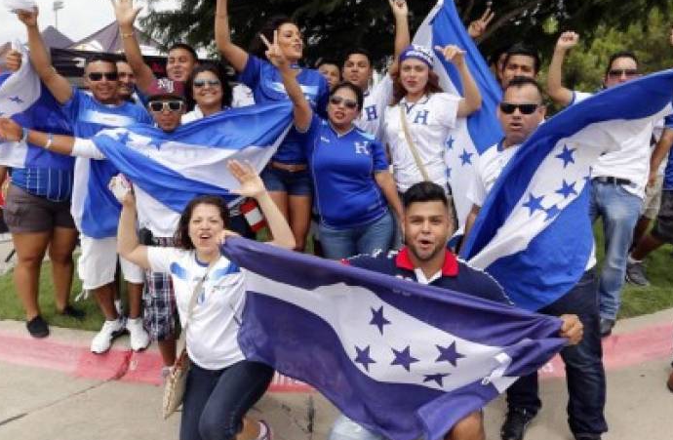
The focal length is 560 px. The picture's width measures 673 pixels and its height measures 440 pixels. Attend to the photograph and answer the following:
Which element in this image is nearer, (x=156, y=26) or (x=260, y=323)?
(x=260, y=323)

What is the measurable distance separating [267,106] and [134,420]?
2056 mm

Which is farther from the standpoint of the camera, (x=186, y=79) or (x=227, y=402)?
(x=186, y=79)

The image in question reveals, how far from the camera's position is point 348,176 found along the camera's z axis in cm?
366

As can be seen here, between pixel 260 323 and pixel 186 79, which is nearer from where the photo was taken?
pixel 260 323

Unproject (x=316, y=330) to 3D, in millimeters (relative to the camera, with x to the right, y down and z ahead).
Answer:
(-86, 510, 2606)

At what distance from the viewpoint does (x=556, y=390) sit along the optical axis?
3.41 metres

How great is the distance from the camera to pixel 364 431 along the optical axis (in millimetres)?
2534

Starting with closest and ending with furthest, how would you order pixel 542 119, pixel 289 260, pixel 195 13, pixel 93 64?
pixel 289 260 < pixel 542 119 < pixel 93 64 < pixel 195 13

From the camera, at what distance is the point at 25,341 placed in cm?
427

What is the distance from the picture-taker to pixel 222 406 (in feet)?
8.89

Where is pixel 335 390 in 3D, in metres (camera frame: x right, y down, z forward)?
(0.00, 0.79, 2.59)

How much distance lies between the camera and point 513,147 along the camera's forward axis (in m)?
2.83

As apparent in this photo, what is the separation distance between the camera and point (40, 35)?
3.72 m

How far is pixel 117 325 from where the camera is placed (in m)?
4.26

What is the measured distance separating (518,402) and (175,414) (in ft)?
6.43

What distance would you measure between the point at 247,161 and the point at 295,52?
2.55ft

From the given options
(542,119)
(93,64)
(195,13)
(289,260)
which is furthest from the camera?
(195,13)

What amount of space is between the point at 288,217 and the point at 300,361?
157 centimetres

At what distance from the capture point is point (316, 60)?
6.40 meters

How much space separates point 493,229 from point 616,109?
811mm

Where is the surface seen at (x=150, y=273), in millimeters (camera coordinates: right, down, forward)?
(-1057, 310, 3365)

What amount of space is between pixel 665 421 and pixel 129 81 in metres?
4.10
